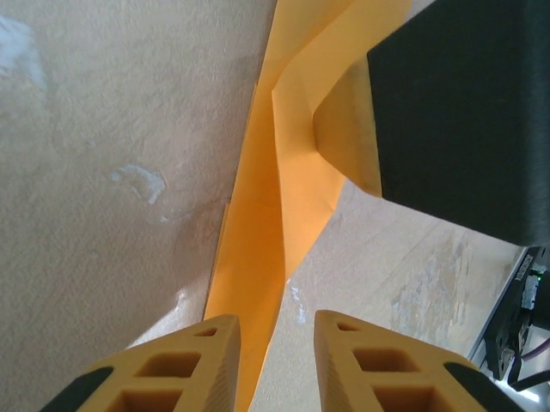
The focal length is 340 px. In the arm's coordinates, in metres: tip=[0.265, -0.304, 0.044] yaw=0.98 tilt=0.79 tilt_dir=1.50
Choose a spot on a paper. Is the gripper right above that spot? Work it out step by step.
Paper: at (287, 189)
Going straight down, the gripper lands at: (221, 298)
Offset right in the image: about 0.027 m
Offset up in the image: about 0.036 m
Image right, in the arm's axes = (cos(yaw), sin(yaw)) = (cos(0.98), sin(0.98)) = (0.557, 0.830)
Image up, in the arm's axes = (-sin(yaw), cos(yaw)) = (-0.830, 0.557)
Move = offset right * image right + offset up * image up = 0.027 * (0.557, 0.830) + 0.036 * (-0.830, 0.557) = (-0.015, 0.042) m
New position = tip + move = (0.265, -0.304) + (-0.015, 0.042) = (0.250, -0.262) m
Distance to move = sqrt((-0.015)^2 + 0.042^2) = 0.045 m
Lined up (within 0.02 m)? 0.045 >= 0.02, so no
